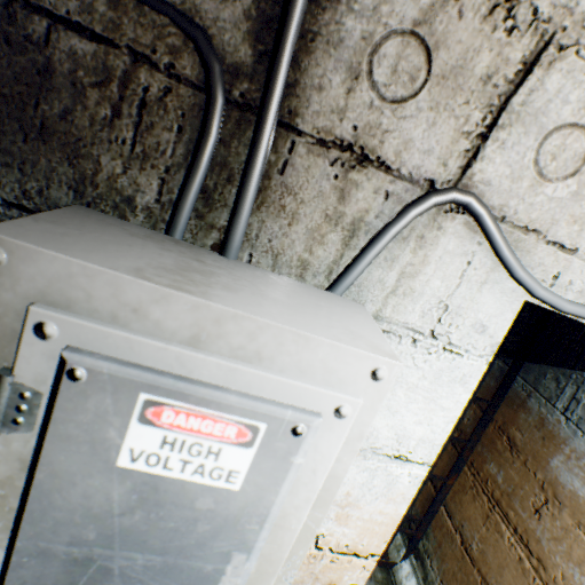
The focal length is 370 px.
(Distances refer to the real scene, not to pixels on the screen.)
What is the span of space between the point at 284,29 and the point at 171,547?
0.84 metres

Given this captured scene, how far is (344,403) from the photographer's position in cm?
57

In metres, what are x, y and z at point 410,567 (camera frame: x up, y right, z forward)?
(-1.79, 0.79, 2.51)

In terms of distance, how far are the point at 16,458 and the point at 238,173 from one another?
56cm

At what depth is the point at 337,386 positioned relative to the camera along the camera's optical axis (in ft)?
1.86

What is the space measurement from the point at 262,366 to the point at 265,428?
0.29ft

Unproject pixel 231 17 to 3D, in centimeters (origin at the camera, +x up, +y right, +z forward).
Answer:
(46, -10, 59)

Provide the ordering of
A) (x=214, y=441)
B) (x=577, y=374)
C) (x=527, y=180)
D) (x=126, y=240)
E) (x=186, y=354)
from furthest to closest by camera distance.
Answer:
(x=577, y=374), (x=527, y=180), (x=126, y=240), (x=214, y=441), (x=186, y=354)

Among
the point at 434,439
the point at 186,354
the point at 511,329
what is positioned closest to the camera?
the point at 186,354

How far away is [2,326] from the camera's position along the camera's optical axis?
503 mm

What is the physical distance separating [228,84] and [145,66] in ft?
0.47

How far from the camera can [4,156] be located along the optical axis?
687mm

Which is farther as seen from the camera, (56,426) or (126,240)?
(126,240)

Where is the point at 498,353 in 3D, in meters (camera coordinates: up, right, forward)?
(-0.35, 1.21, 2.08)

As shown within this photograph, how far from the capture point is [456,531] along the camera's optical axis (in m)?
2.25

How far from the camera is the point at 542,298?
0.82 meters

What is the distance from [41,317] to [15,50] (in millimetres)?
484

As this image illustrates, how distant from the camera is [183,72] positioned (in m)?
0.64

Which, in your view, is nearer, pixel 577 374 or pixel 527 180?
pixel 527 180

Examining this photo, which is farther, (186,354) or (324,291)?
(324,291)

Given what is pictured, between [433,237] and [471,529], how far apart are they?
6.98 ft

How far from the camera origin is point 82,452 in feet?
1.79

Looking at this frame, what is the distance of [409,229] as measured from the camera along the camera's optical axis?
0.77m
